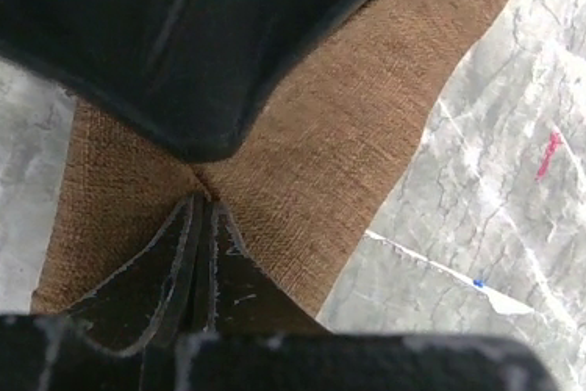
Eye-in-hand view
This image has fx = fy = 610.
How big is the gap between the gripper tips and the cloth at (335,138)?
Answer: ~4.2 cm.
